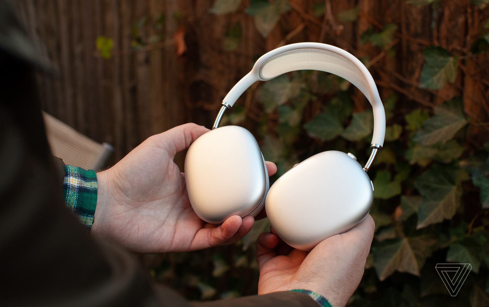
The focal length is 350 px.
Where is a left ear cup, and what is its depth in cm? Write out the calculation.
Pixel: (226, 174)
Endpoints: (223, 221), (227, 125)
Size in the image = √((227 - 223)² + (221 - 125)²) = 96 px
Physical size ≈ 8.9 cm
Depth = focal length × physical size / size in the image = 350 × 8.9 / 96 = 32.4 cm
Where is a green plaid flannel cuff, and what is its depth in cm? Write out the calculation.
Pixel: (80, 193)
Endpoints: (75, 167), (89, 228)
Size in the image = √((89 - 75)² + (228 - 167)²) = 63 px
Physical size ≈ 6.3 cm
Depth = focal length × physical size / size in the image = 350 × 6.3 / 63 = 35.0 cm
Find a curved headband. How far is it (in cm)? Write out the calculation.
Pixel: (315, 63)
Endpoints: (255, 63), (377, 92)
Size in the image = √((377 - 255)² + (92 - 63)²) = 125 px
Physical size ≈ 12.4 cm
Depth = focal length × physical size / size in the image = 350 × 12.4 / 125 = 34.7 cm
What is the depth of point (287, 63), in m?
0.359
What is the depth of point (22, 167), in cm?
13.5
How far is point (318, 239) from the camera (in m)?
0.291
